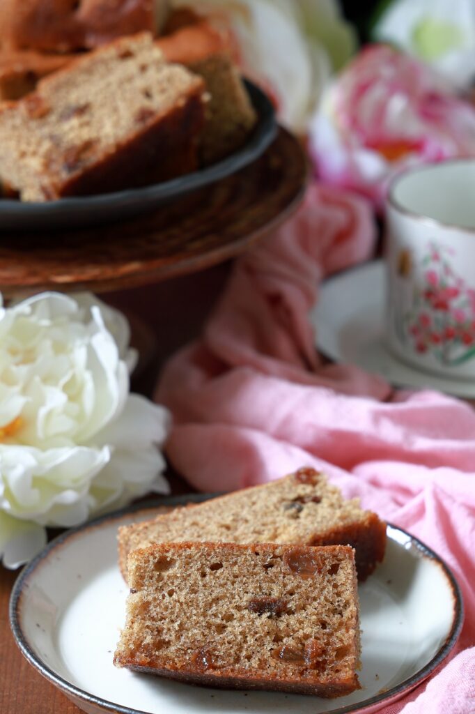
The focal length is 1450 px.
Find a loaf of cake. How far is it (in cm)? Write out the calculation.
Pixel: (270, 519)
Edge pixels: (118, 530), (379, 519)
Size in pixels = √((379 − 118)² + (530 − 519)²) = 261 px
Actual size ≈ 9.0 cm
Distance = focal length × actual size / size in pixels = 1450 × 9.0 / 261 = 50.0 cm
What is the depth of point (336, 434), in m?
0.569
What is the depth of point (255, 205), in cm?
59.9
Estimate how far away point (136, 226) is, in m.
0.590
